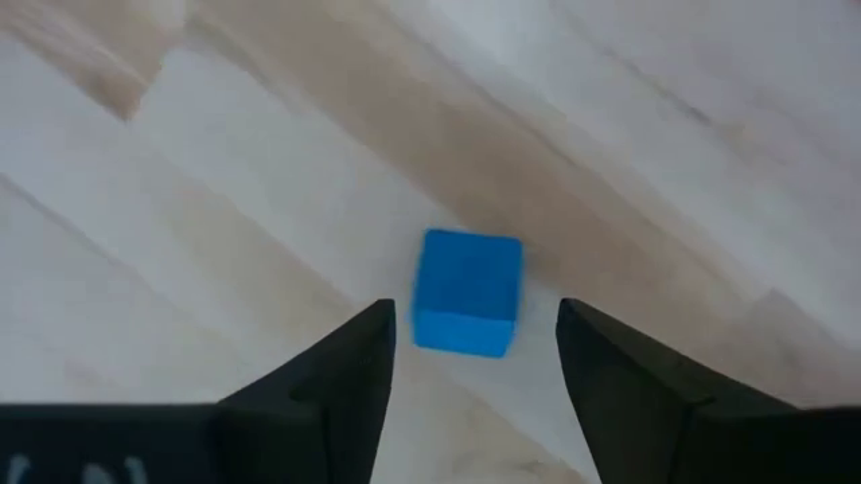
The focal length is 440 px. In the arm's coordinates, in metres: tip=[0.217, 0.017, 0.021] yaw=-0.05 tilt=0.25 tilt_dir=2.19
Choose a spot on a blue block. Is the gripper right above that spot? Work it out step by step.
Blue block: at (471, 262)
Going straight down, the gripper lands at: (482, 298)
Gap right in the picture ≈ -0.003 m
Gap up in the picture ≈ 0.009 m
Picture right, in the arm's axes = (cos(yaw), sin(yaw)) = (cos(-0.05), sin(-0.05)) = (0.999, -0.050)
Picture up, in the arm's axes = (-sin(yaw), cos(yaw)) = (0.050, 0.999)
Move = gap right · picture right + gap up · picture up = -0.003 · (0.999, -0.050) + 0.009 · (0.050, 0.999) = (-0.003, 0.009) m
New position = tip + move = (0.217, 0.017) + (-0.003, 0.009) = (0.214, 0.026) m
Distance to move = √((-0.003)² + 0.009²) = 0.009 m
Lined up (within 0.02 m)? 0.009 < 0.02, so yes
